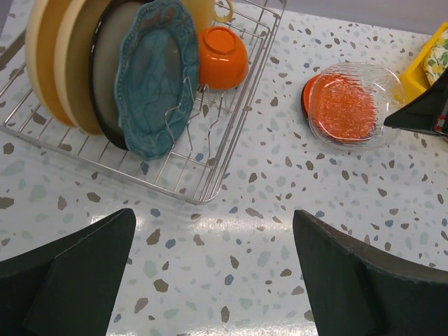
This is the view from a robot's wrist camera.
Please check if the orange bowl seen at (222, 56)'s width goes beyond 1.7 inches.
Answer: Yes
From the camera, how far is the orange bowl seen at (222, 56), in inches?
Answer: Close to 17 inches.
